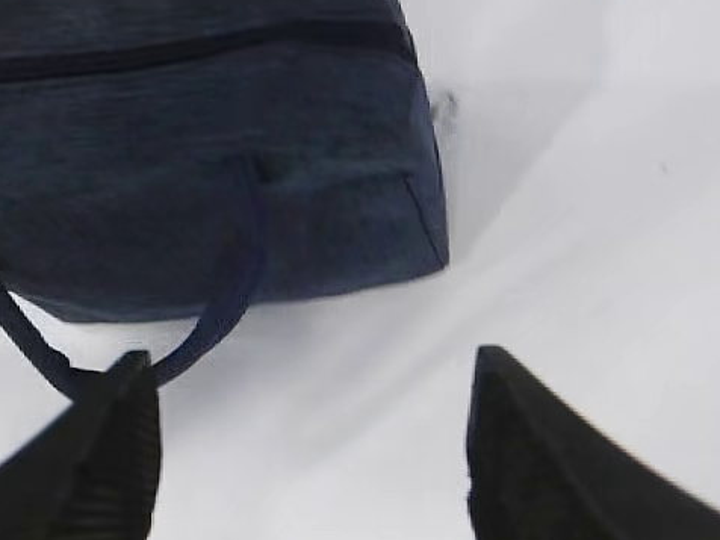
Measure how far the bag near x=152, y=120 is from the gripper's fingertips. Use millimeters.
My estimate: 156 millimetres.
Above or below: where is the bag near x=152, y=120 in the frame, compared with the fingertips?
In the frame, the bag near x=152, y=120 is above the fingertips.
